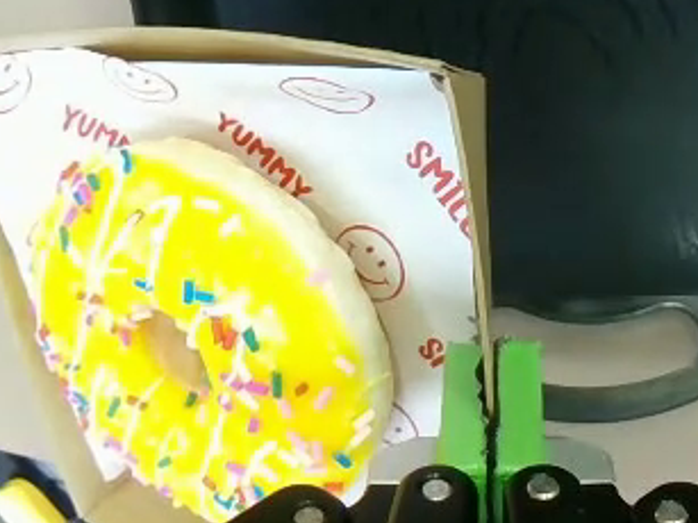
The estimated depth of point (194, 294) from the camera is 6.0 in.
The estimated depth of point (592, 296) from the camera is 11.4 in.
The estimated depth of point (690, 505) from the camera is 3.8 in.
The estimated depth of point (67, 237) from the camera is 6.5 in.
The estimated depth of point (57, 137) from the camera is 6.4 in.
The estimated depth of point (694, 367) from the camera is 10.6 in.
